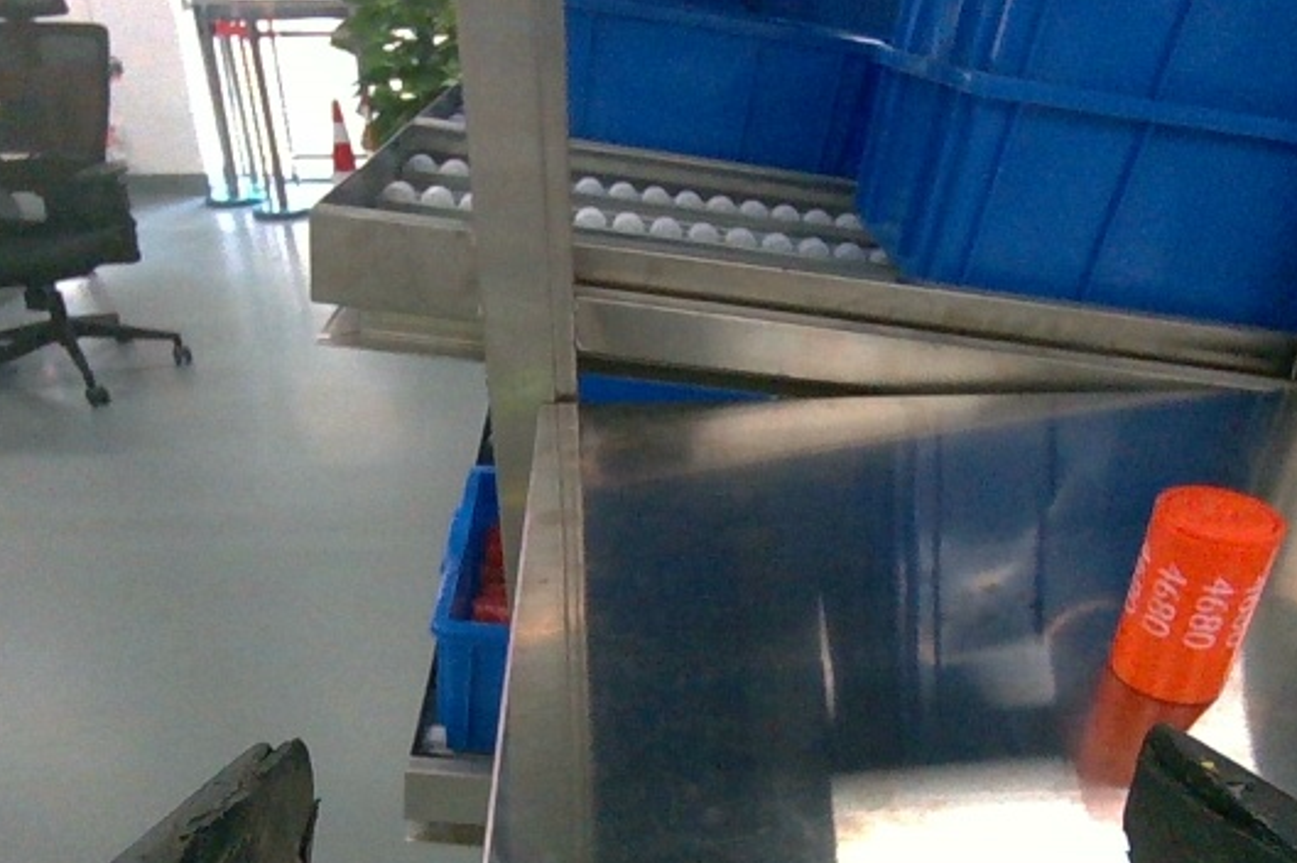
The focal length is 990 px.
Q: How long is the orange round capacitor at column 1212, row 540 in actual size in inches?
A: 3.7 inches.
